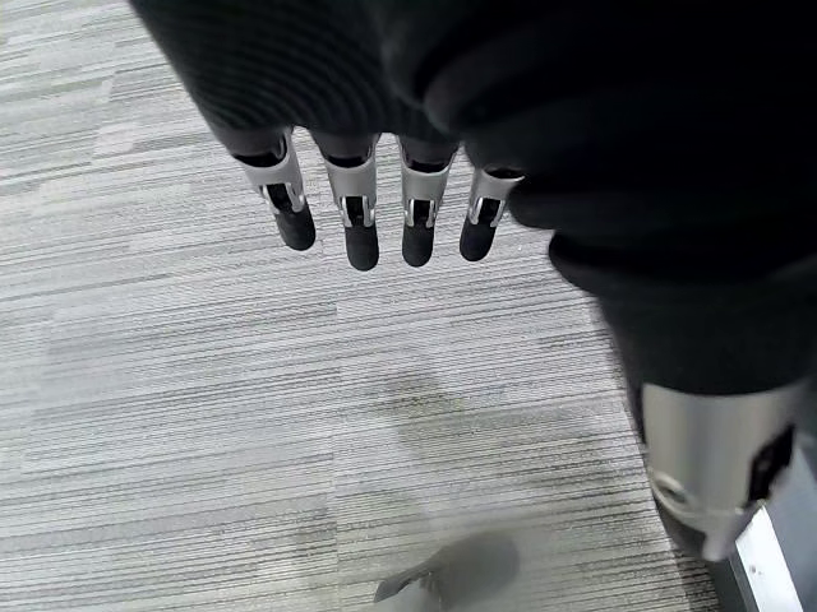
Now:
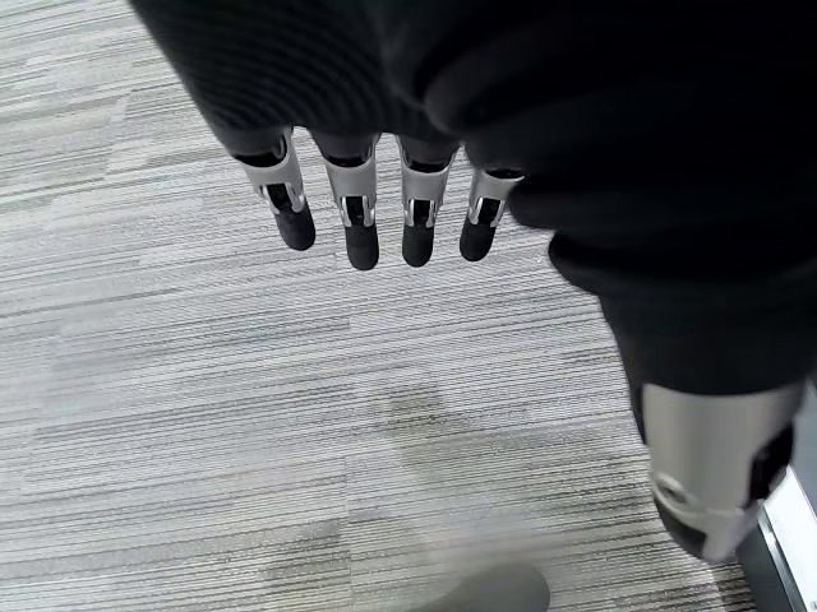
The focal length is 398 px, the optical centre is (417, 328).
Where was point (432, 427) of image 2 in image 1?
[414, 408]
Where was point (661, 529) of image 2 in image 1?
[624, 503]
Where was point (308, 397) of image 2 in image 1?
[296, 380]
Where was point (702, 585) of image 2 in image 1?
[660, 553]
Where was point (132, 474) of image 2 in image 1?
[128, 453]
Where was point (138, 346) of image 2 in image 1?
[130, 330]
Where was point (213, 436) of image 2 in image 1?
[206, 417]
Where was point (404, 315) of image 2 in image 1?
[389, 301]
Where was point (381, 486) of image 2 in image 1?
[365, 463]
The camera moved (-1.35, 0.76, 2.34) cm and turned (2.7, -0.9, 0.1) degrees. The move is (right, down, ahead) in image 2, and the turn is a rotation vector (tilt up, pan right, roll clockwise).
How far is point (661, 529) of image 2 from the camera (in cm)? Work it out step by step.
In image 1: (624, 503)
Lens distortion: small
With the camera's turn undone = (624, 503) rotated by (-2.7, 0.9, -0.1) degrees = (637, 527)
Disparity in x = 637 - 661 = -24 px
Pixels from centre = 637 - 417 = 220 px
Depth = (focal length * move right - pixels from centre * move ahead) / disparity = (398 * (-1.35) - 220 * 2.34) / (-24) = (-537.3 - 514.8) / (-24) = -1052.1 / (-24) = 43.8 cm
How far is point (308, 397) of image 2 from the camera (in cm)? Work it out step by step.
In image 1: (296, 380)
Lens distortion: small
With the camera's turn undone = (296, 380) rotated by (-2.7, 0.9, -0.1) degrees = (302, 399)
Disparity in x = 302 - 308 = -6 px, too small to triangulate
Depth by eye ≈ 53.2 cm
